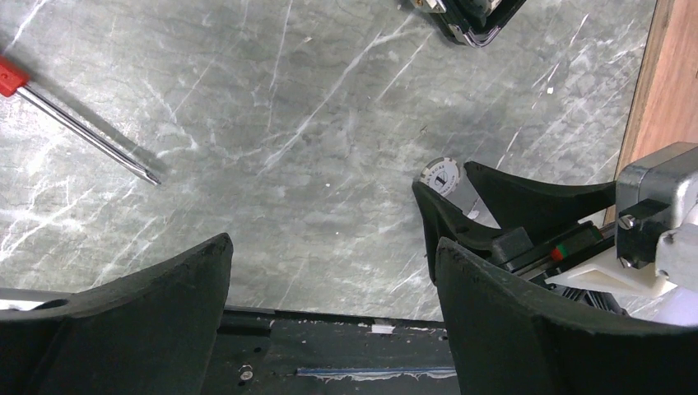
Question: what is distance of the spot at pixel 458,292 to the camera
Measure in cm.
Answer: 11.6

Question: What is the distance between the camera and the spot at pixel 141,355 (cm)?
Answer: 8.3

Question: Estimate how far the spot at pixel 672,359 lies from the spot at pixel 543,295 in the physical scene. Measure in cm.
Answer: 4.3

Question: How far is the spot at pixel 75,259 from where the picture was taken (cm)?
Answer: 21.7

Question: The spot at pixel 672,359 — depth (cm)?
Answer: 4.4

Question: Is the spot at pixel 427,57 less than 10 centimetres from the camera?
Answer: no

